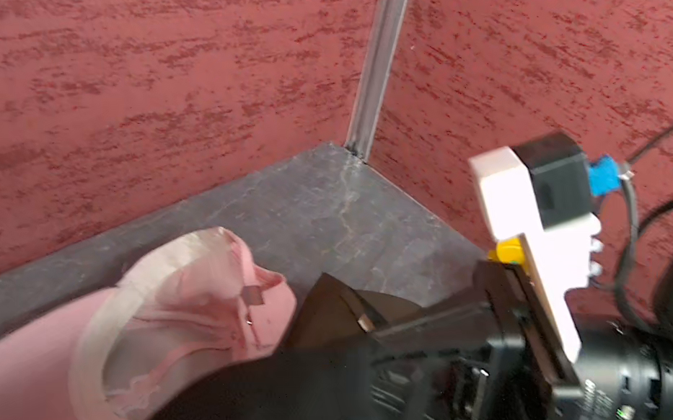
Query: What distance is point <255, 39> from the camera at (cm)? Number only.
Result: 66.1
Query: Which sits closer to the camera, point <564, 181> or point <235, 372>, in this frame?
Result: point <564, 181>
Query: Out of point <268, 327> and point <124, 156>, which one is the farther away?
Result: point <124, 156>
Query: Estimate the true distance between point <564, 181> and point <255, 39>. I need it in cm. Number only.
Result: 54.9
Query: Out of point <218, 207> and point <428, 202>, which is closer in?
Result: point <218, 207>
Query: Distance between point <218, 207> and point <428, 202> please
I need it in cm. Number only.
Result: 36.6
